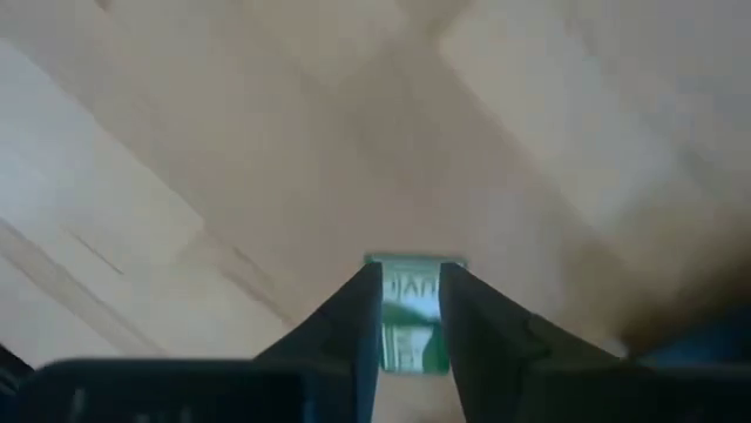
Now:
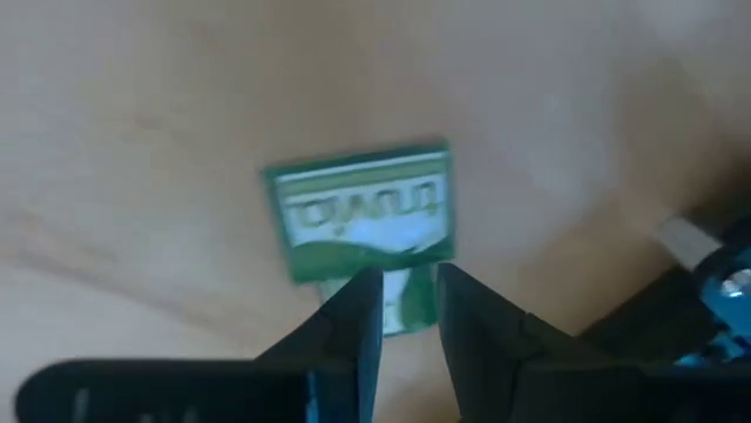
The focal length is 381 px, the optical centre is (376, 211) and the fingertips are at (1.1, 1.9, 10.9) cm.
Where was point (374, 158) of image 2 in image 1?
[426, 258]
